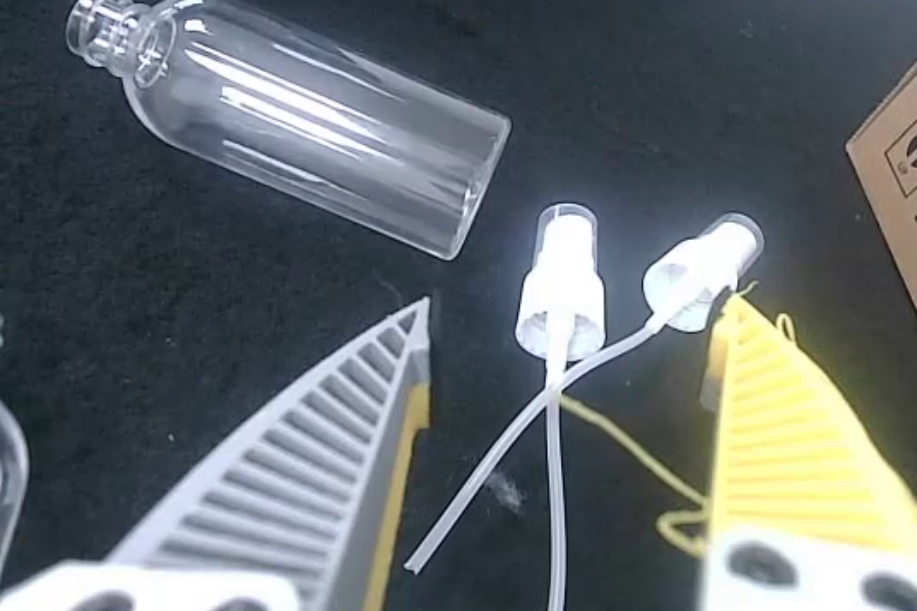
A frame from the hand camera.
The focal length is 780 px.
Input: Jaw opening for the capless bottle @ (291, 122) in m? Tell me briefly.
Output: I'd say 0.045 m.
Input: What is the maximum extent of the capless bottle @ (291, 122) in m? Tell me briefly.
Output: around 0.122 m
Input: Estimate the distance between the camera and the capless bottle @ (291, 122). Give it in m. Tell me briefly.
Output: 0.206 m, roughly.
